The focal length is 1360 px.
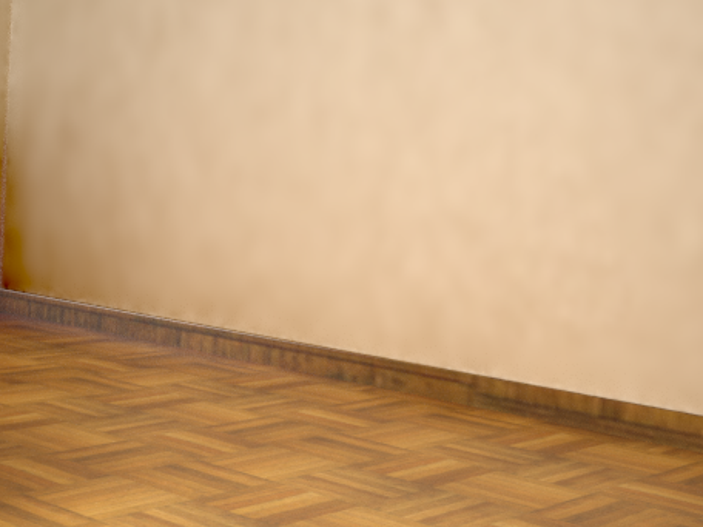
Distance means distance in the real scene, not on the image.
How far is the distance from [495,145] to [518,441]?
2.99 feet

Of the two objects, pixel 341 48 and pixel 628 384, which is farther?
pixel 341 48

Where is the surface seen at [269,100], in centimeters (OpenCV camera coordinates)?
(-29, -57, 476)

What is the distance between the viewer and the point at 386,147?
4.43m

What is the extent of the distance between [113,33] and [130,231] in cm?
79

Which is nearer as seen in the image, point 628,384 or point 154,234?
point 628,384

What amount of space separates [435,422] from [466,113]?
3.13 feet

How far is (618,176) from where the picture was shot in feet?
12.8

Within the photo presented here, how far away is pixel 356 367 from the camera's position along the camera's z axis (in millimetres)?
4546

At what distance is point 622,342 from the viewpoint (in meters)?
3.92

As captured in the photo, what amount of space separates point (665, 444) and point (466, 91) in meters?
1.19

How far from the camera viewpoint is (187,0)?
5.02 meters

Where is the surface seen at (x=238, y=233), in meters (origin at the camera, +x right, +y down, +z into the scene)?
(-0.41, -0.11, 4.89)

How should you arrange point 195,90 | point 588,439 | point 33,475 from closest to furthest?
1. point 33,475
2. point 588,439
3. point 195,90

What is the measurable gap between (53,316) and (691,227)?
284cm

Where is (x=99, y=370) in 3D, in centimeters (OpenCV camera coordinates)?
(-84, 35, 452)

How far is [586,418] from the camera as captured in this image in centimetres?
400

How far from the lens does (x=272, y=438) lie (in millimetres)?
3658

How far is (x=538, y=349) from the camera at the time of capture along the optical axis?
410 centimetres

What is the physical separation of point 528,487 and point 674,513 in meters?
0.34

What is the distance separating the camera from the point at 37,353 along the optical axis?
189 inches

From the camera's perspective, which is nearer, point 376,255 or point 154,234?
point 376,255

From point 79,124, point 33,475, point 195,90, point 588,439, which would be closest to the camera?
point 33,475
